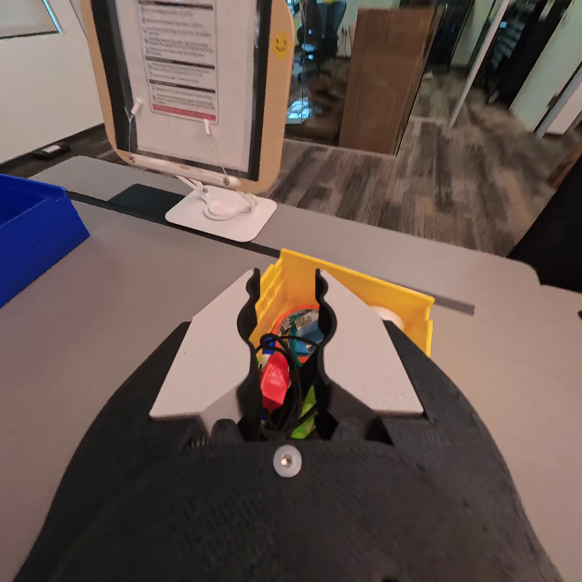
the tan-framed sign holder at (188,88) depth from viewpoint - 36.4 cm.
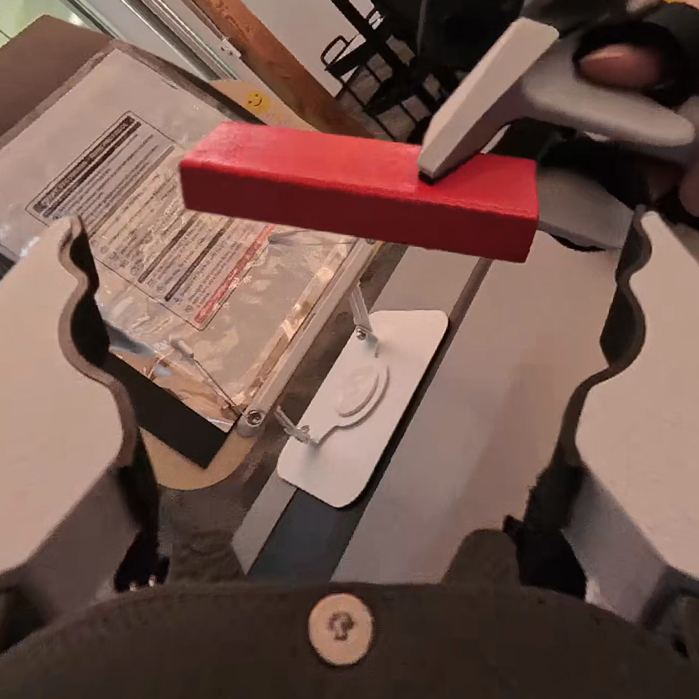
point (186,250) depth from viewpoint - 47.9 cm.
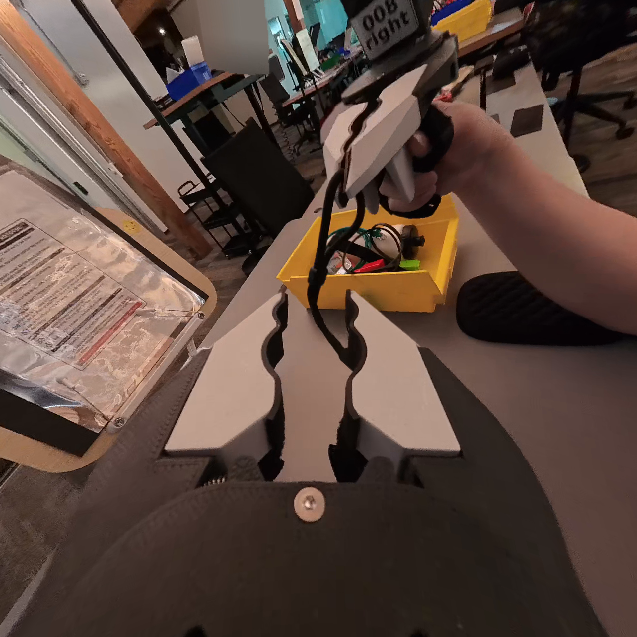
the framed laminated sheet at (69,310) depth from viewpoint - 36.3 cm.
